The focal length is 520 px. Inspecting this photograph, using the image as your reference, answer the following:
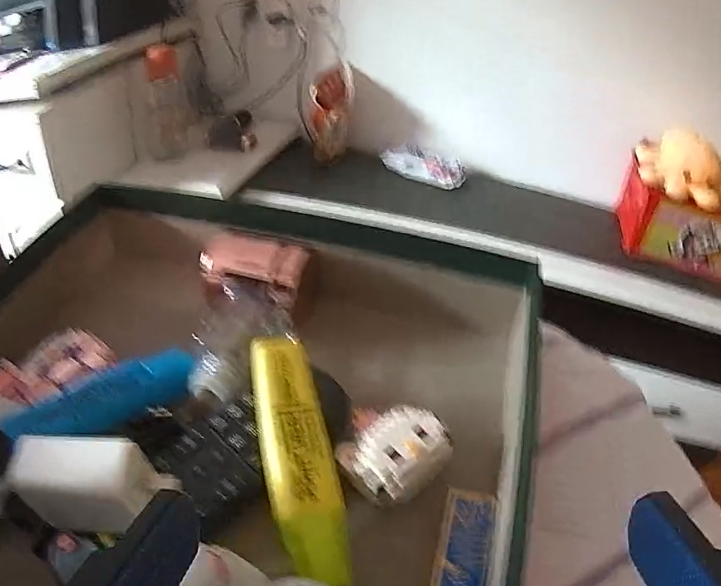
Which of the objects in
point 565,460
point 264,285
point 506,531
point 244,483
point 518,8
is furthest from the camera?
point 518,8

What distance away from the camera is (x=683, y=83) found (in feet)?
2.937

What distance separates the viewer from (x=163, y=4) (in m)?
1.030

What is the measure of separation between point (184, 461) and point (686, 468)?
24.1 cm

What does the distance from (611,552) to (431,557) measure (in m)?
0.080

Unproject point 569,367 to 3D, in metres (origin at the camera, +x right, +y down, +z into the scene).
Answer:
(0.116, 0.040, 0.267)

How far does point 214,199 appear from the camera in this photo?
284 mm

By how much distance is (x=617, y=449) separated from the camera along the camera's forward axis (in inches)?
8.78

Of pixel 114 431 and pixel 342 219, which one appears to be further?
pixel 342 219

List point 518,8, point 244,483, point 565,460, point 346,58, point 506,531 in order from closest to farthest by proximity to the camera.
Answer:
1. point 506,531
2. point 244,483
3. point 565,460
4. point 518,8
5. point 346,58

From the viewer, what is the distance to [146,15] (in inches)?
38.95

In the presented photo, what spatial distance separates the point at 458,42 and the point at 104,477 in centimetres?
110.3

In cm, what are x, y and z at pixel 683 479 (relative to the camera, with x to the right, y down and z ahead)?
(16.1, 9.0, 20.8)

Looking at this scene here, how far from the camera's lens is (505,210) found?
3.410 ft

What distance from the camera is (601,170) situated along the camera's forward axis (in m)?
1.081

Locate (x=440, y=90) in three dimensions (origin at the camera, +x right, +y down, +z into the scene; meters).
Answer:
(0.171, -0.462, 1.097)

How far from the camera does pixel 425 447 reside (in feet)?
0.632

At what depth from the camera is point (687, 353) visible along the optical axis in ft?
2.933

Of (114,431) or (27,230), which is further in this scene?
(27,230)

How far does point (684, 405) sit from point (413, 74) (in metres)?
0.937

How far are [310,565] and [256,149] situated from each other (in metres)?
1.066

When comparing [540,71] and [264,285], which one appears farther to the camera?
[540,71]

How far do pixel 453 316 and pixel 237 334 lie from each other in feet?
0.385
